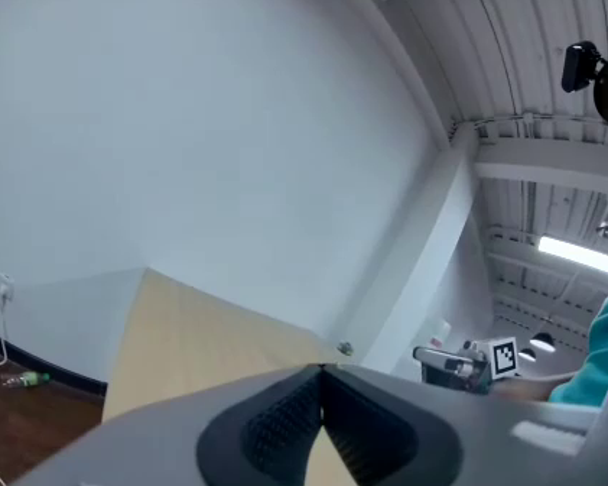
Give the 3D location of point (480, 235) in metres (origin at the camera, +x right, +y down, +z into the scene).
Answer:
(2.105, -0.131, 2.168)

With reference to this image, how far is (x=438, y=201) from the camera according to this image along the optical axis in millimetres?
1395

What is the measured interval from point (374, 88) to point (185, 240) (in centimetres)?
126.5

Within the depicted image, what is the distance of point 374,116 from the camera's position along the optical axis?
113.6 centimetres

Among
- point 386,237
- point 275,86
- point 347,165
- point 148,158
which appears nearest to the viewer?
point 148,158

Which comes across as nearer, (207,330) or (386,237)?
(207,330)

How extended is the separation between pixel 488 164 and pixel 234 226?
1972mm

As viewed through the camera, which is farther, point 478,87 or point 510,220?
point 510,220

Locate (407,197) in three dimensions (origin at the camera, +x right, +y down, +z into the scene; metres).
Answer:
(0.716, -0.326, 1.411)

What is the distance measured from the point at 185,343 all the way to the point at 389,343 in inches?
49.20

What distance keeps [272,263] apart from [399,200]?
3.082ft

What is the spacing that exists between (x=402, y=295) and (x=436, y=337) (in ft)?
2.864

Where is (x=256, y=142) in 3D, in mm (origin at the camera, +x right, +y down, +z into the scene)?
(-202, -424, 880)

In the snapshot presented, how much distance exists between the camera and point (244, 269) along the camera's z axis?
0.971 meters

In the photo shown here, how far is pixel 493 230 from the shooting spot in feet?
7.511

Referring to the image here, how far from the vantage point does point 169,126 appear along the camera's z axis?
2.330ft

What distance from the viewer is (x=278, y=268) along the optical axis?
1.047m

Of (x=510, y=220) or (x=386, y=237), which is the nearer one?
(x=386, y=237)

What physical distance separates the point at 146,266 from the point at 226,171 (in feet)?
1.628

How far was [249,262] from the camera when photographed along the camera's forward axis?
3.197 ft

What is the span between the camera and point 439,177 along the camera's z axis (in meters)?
1.470

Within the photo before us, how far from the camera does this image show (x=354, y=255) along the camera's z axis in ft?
4.191

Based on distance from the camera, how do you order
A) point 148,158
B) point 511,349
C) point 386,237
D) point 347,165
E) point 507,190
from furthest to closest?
point 507,190 → point 386,237 → point 347,165 → point 148,158 → point 511,349
